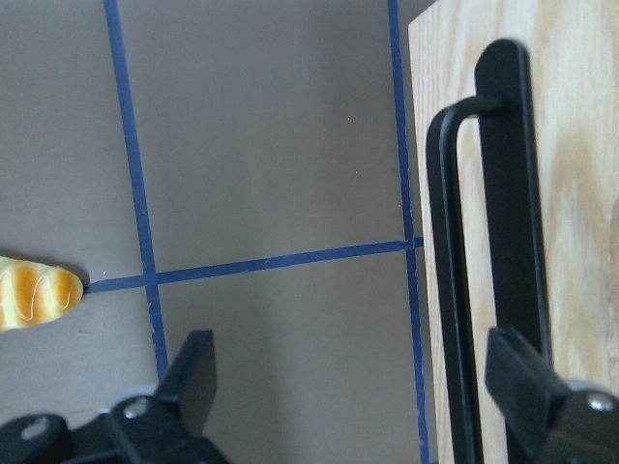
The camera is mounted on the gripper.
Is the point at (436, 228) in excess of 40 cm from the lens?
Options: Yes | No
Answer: No
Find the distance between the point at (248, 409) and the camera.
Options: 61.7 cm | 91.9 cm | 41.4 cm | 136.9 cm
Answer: 41.4 cm
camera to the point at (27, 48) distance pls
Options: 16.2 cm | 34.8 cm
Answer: 34.8 cm
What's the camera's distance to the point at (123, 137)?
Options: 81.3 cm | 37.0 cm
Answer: 37.0 cm
